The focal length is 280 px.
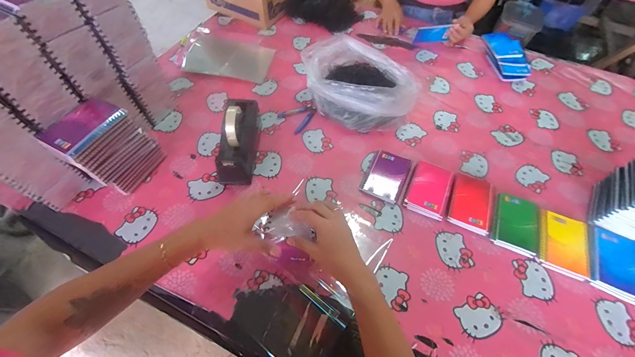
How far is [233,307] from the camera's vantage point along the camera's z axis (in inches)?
21.58

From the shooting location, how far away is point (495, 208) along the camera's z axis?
2.135 feet

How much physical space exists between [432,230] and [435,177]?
5.11 inches

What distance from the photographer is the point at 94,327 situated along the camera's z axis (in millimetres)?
380

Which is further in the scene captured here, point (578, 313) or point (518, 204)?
point (518, 204)

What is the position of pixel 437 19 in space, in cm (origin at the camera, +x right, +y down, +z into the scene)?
(46.5, -61.8, 109.0)

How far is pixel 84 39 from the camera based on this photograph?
551 millimetres

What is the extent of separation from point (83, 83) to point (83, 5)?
0.146 metres

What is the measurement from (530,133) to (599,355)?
55.5 centimetres

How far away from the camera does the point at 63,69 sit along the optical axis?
1.767ft

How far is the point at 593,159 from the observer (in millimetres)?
774

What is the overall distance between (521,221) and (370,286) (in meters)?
0.457

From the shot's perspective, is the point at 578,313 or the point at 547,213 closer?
the point at 578,313

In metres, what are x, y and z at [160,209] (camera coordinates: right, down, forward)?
(-0.362, 0.073, 0.650)

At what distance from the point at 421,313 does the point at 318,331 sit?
202 millimetres

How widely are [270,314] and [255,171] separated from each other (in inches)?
13.13

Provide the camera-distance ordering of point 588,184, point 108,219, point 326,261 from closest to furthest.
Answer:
point 326,261 < point 108,219 < point 588,184

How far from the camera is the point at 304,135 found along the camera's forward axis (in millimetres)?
779

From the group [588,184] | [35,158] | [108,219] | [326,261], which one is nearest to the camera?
[326,261]

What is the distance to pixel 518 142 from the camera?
2.611 ft

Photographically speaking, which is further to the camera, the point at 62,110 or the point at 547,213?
the point at 547,213

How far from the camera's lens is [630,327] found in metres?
0.550

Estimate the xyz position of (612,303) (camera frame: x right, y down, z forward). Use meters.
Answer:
(0.603, 0.255, 0.575)
